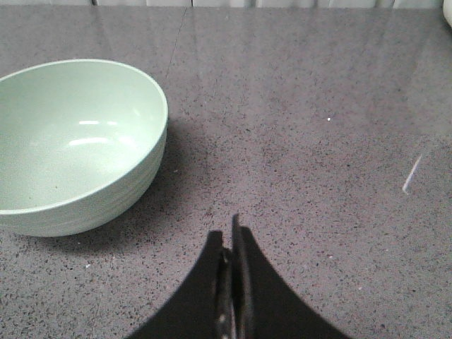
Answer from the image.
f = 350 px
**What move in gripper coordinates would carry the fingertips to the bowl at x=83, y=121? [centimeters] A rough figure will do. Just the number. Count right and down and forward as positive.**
(-16, 3, 29)

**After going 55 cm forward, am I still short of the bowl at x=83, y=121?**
Nope

